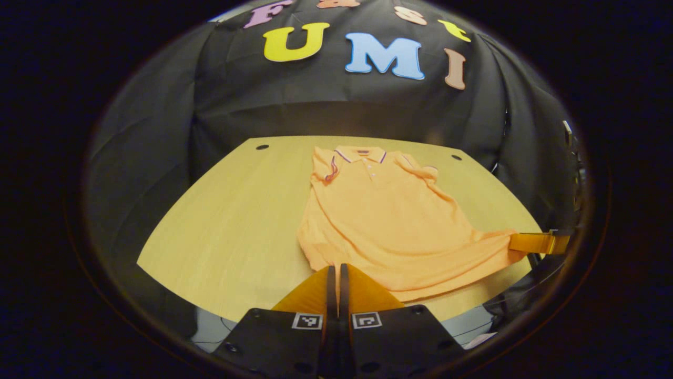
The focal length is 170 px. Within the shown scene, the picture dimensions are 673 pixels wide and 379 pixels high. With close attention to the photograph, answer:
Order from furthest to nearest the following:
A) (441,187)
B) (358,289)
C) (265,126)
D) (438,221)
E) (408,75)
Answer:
1. (265,126)
2. (408,75)
3. (441,187)
4. (438,221)
5. (358,289)

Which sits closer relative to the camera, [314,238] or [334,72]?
[314,238]

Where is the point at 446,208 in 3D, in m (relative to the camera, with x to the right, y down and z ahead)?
(0.256, 0.039, 0.333)

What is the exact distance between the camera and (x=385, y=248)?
0.851 feet

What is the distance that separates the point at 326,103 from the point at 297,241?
0.703 meters

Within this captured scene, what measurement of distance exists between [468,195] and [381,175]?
27.5 centimetres

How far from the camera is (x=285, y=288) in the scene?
7.90 inches

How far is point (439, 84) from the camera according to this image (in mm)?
530

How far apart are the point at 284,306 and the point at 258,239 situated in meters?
0.227

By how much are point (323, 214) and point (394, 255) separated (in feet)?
0.531

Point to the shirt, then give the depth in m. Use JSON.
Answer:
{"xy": [378, 221], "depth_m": 0.312}

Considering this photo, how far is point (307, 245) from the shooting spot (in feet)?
0.828

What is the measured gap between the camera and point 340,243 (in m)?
0.269

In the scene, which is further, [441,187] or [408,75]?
[408,75]

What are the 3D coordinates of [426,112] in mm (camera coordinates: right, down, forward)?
(443, -452, 654)

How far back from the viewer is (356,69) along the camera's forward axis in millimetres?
563

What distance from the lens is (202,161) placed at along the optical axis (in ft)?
2.867

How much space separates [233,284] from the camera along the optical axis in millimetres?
191

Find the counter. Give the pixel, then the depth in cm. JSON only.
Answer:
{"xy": [232, 221], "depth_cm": 30.6}
